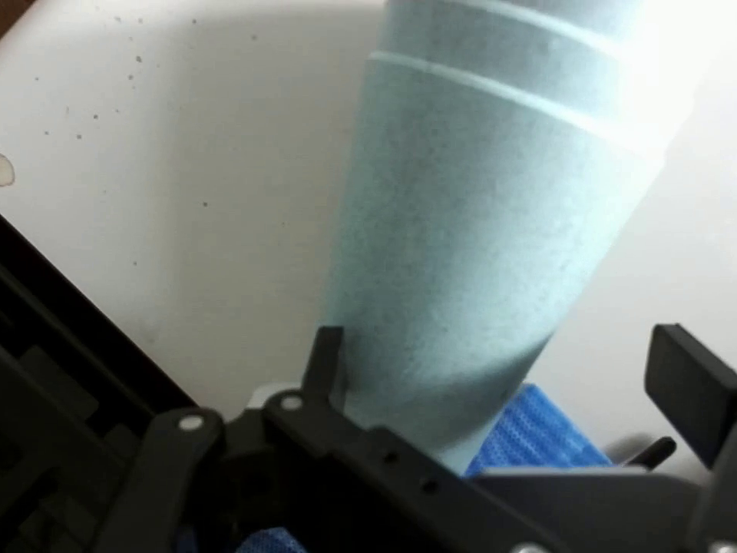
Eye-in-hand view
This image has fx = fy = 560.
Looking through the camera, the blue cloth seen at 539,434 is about 21.3 centimeters away.
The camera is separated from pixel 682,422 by 13.8 centimeters.
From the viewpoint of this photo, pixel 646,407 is 21.9 centimeters away.
